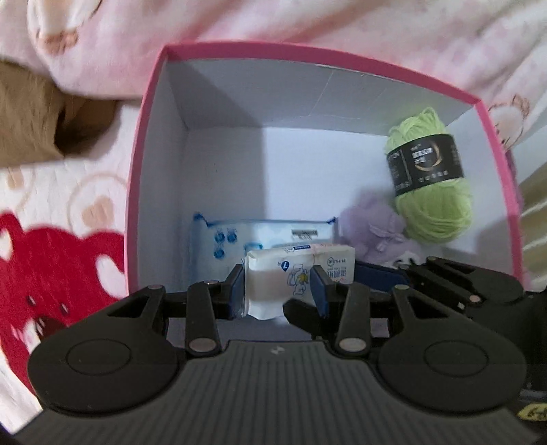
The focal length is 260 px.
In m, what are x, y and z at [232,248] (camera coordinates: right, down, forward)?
(-0.033, 0.027, 0.189)

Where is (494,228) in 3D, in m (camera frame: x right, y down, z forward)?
(0.205, 0.015, 0.174)

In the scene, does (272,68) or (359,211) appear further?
(359,211)

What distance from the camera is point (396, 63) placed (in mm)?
184

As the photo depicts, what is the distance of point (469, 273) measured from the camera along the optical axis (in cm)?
14.0

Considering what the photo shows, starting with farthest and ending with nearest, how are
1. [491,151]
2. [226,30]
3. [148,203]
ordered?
[491,151] > [226,30] > [148,203]

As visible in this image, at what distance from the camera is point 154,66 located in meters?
0.118

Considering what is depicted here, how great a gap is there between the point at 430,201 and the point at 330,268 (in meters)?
0.109

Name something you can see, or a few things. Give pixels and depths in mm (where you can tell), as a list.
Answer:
- flat blue-and-white wipe packet (239, 236): 193 mm
- brown pillow (27, 119)
- pink cartoon blanket (307, 27): 154 mm
- white floor (232, 164): 225 mm
- white wet-wipe pack (301, 274): 159 mm
- pink box (147, 136): 121 mm

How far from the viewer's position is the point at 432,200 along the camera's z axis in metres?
0.189

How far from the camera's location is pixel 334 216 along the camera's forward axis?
0.228m

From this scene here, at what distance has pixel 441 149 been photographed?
0.185 m

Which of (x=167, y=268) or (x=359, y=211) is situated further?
(x=359, y=211)

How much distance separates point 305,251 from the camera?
16.2 cm

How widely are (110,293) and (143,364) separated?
17.7 centimetres

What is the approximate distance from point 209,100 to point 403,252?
0.203 metres

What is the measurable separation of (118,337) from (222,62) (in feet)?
0.532

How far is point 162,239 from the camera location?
15.0 cm
